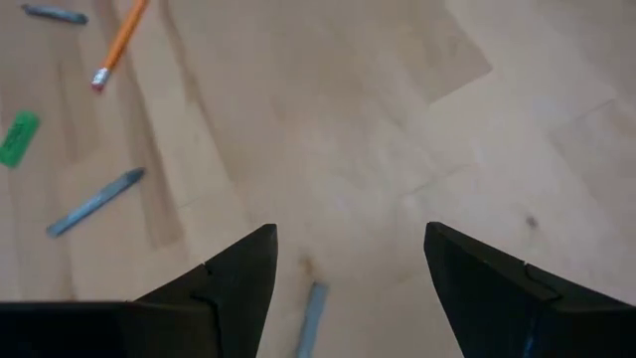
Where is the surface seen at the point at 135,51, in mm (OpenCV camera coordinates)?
(-160, -113, 278)

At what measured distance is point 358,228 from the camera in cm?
19.8

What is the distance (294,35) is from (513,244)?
20.5cm

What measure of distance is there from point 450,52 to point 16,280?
1.183 feet

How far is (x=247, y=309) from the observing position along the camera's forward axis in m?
0.075

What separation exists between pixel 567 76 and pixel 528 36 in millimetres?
36

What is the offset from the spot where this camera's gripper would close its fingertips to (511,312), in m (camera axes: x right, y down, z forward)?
(0.029, 0.008, -0.044)

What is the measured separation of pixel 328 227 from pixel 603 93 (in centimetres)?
18.0

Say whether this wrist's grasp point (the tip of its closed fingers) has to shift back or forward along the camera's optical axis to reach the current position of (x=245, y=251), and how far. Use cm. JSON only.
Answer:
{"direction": "back", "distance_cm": 2.8}

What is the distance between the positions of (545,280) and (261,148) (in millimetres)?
188

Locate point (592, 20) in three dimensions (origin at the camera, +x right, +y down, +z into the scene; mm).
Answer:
(170, -100, 198)

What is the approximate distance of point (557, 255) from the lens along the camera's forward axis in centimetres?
17.1

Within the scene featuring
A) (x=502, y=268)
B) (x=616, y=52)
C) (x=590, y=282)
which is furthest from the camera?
(x=616, y=52)

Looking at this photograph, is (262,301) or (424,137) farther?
(424,137)

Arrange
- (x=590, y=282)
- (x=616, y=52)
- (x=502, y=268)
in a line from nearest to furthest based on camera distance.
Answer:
(x=502, y=268), (x=590, y=282), (x=616, y=52)

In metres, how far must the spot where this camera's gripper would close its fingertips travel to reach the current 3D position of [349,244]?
0.090

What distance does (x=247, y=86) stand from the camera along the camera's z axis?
9.56 inches

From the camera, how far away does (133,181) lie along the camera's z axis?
0.242 m

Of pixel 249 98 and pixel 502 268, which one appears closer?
pixel 502 268

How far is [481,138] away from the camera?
0.195 m

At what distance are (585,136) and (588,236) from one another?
0.057m

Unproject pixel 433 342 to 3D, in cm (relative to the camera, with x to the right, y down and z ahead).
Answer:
(6.2, 8.8, 17.3)

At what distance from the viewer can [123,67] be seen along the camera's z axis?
27.7 centimetres

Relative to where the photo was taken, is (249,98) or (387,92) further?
(249,98)

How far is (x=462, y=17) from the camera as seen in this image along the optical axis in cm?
21.8

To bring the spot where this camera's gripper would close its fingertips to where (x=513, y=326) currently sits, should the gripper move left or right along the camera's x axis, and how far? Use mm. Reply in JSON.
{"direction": "right", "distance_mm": 29}

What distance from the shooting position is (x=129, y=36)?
0.932ft
